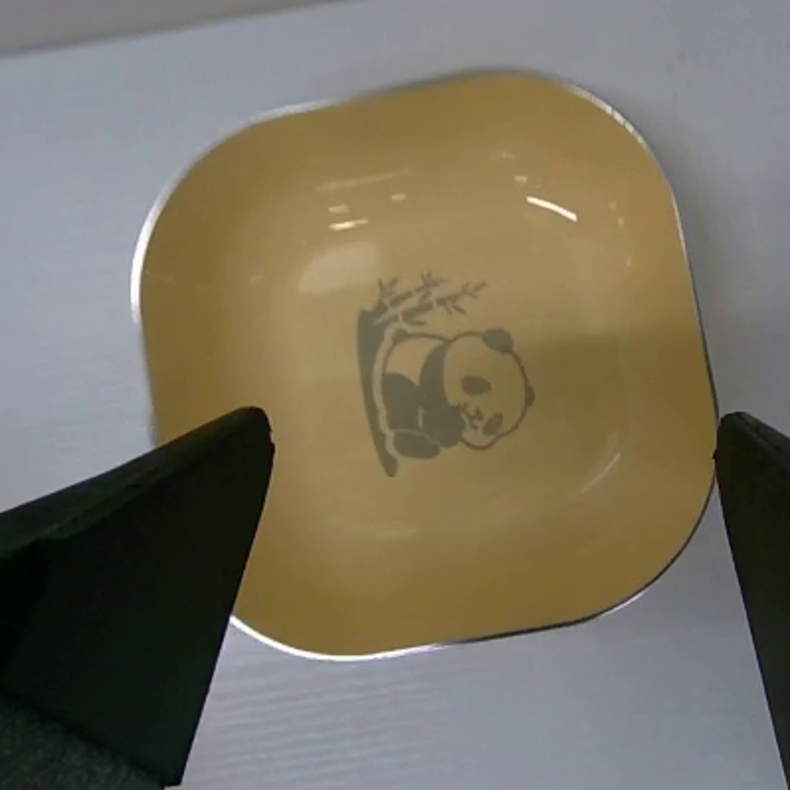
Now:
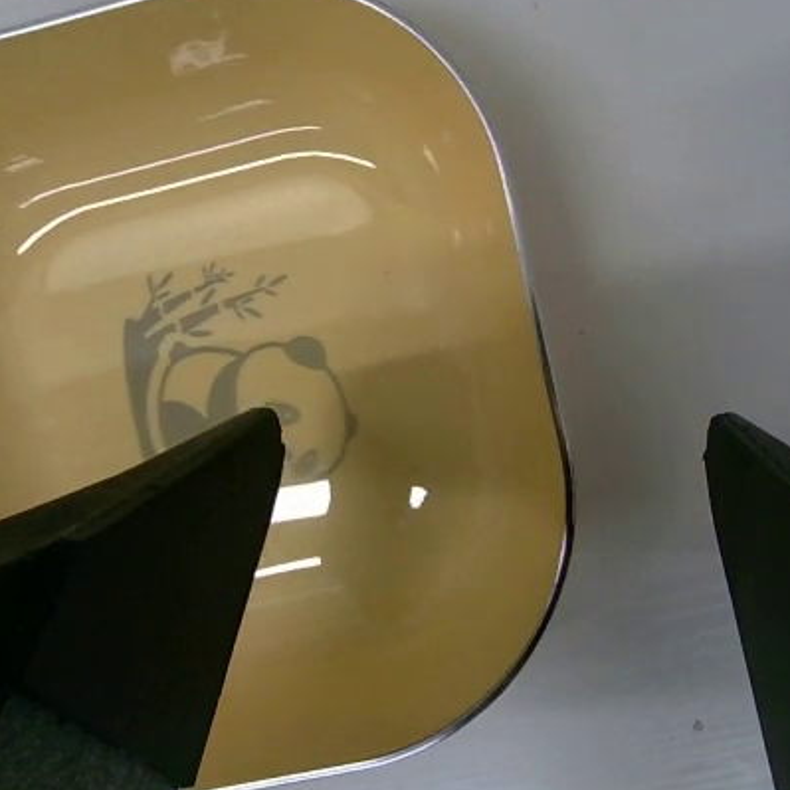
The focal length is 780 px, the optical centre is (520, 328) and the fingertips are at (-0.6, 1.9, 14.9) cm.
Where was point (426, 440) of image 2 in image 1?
[587, 408]
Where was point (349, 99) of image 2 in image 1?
[554, 159]
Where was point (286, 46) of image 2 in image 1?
[518, 121]
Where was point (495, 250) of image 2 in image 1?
[663, 273]
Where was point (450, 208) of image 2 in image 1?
[626, 240]
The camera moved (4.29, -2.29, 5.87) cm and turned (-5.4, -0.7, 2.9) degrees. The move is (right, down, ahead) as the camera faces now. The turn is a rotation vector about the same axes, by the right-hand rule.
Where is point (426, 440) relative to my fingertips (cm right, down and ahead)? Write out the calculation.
In image 1: (587, 408)
Lens distortion: small
With the camera's turn undone = (587, 408) rotated by (5.4, 0.7, -2.9) degrees = (598, 331)
Shift in x = 598 − 426 = 172 px
Pixels from centre = 598 − 520 = 78 px
Depth = (focal length × move right − pixels from centre × move ahead) / shift = (780 × 4.29 − 78 × 5.87) / 172 = (3346.2 − 457.86) / 172 = 2888.34 / 172 = 16.8 cm
Right of the camera = (x − centre x) × depth / focal length = (426 − 520) × 16.8 / 780 = -2.0 cm
Down from the camera = (y − centre y) × depth / focal length = (440 − 328) × 16.8 / 780 = 2.4 cm
Offset = (right, down, depth) − fingertips = (-2.0, 2.4, 16.8) − (-0.6, 1.9, 14.9) = (-1.4, 0.5, 1.9) cm
If I closed now, would that point be between the fingertips? maybe
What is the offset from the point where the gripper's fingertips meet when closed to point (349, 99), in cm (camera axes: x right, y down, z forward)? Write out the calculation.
In image 1: (554, 159)
Lens distortion: small
With the camera's turn undone = (554, 159) rotated by (5.4, 0.7, -2.9) degrees = (554, 78)
Shift in x = 554 − 349 = 205 px
Pixels from centre = 554 − 520 = 34 px
Depth = (focal length × move right − pixels from centre × move ahead) / shift = (780 × 4.29 − 34 × 5.87) / 205 = (3346.2 − 199.58) / 205 = 3146.62 / 205 = 15.3 cm
Right of the camera = (x − centre x) × depth / focal length = (349 − 520) × 15.3 / 780 = -3.4 cm
Down from the camera = (y − centre y) × depth / focal length = (99 − 328) × 15.3 / 780 = -4.5 cm
Offset = (right, down, depth) − fingertips = (-3.4, -4.5, 15.3) − (-0.6, 1.9, 14.9) = (-2.8, -6.4, 0.4) cm
If I closed now, would that point be between the fingertips? no
